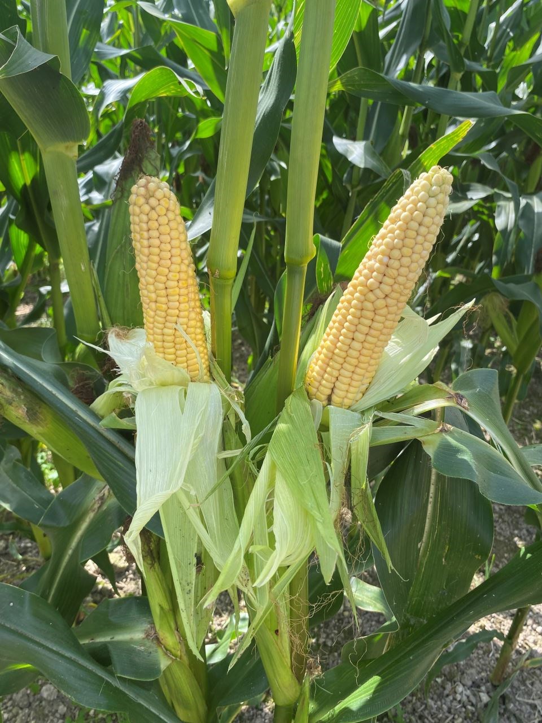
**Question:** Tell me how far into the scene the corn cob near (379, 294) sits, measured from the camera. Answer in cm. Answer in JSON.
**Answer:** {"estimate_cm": 51.6}

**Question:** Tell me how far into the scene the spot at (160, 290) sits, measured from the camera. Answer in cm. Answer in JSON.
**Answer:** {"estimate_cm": 53.2}

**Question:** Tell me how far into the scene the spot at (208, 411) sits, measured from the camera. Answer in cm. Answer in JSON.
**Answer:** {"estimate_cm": 55.2}

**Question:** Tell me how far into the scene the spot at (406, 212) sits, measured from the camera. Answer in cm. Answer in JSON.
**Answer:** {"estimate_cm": 49.4}

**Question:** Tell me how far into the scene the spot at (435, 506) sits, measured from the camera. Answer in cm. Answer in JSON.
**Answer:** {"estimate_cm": 65.2}

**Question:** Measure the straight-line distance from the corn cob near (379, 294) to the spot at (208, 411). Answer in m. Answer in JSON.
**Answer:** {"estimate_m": 0.150}

